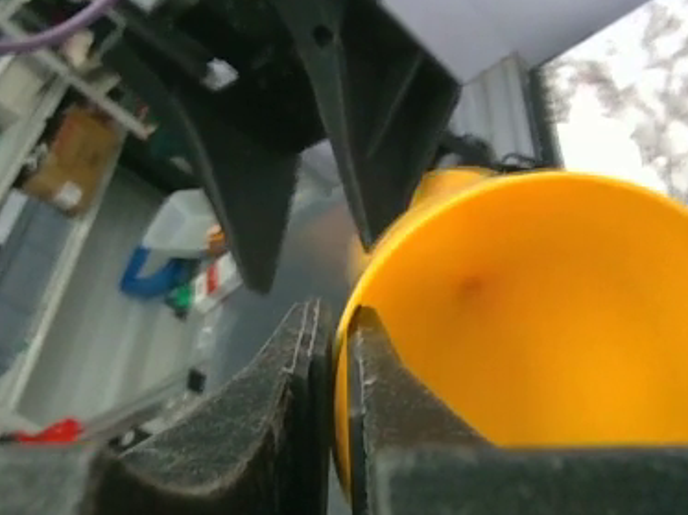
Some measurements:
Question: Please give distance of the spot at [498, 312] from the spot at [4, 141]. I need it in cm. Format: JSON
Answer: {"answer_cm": 267.3}

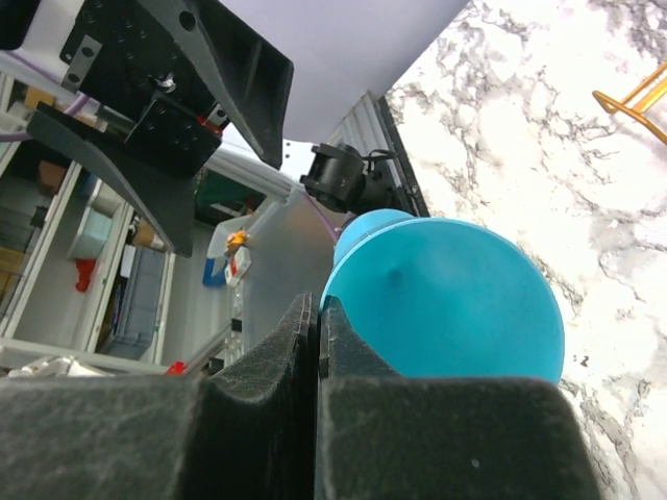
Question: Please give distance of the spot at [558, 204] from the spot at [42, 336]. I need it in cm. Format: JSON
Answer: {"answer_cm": 240.6}

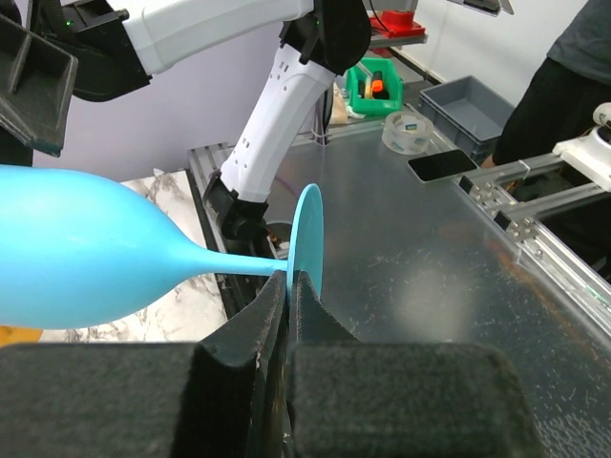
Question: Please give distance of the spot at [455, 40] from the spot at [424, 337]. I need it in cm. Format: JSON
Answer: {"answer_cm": 269.1}

